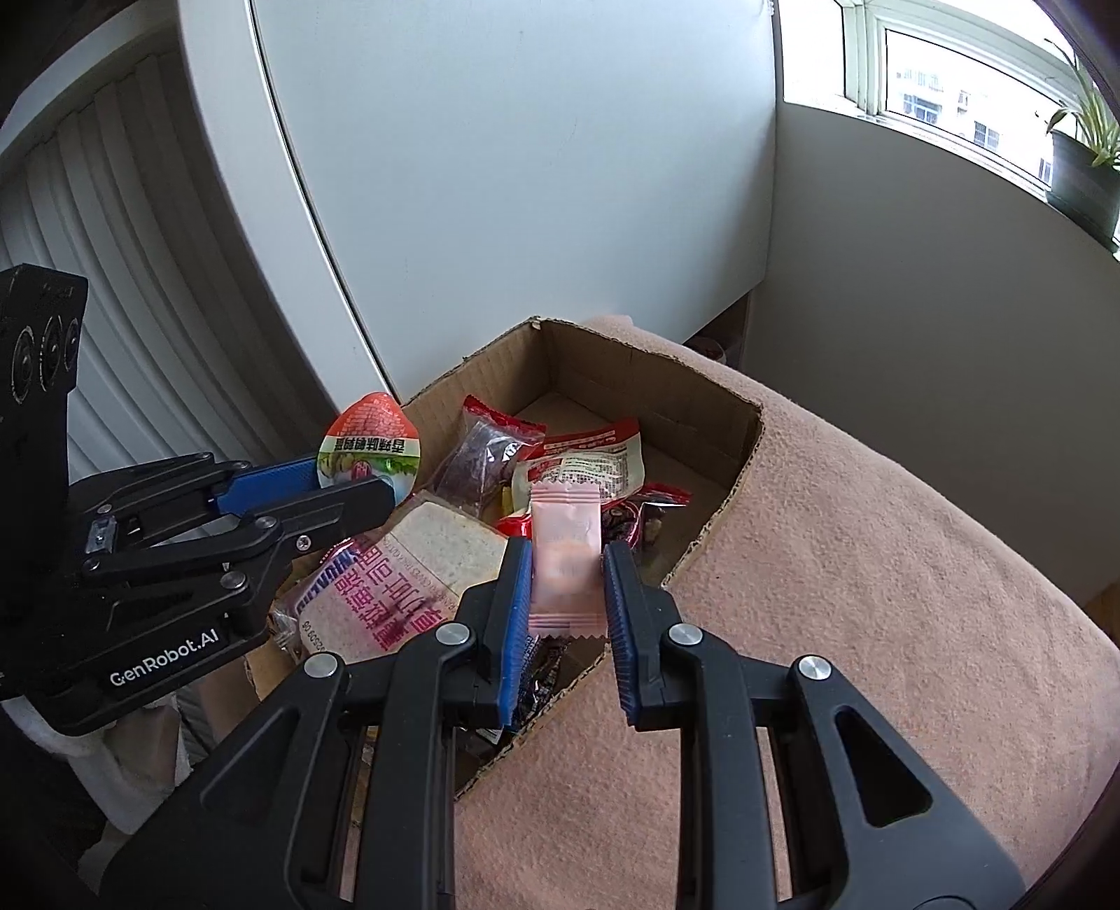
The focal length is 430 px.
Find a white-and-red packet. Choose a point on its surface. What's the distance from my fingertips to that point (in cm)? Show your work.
Where the fingertips would meet: at (565, 560), depth ≈ 12.9 cm
White-and-red packet: at (596, 470), depth ≈ 21.9 cm
Forward = object depth - fingertip depth = 21.9 - 12.9 = 9.0 cm
Right of the fingertips ≈ 1.6 cm
Down from the fingertips ≈ -2.2 cm
Total distance = √(forward² + right² + down²) = √(9.0² + 1.6² + (-2.2)²) = 9.4 cm
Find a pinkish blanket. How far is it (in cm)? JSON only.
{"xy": [876, 596], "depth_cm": 17.6}
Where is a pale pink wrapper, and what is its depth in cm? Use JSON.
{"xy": [565, 561], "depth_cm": 11.9}
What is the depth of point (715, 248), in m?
0.49
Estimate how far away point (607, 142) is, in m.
0.30
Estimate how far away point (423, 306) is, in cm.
27.2
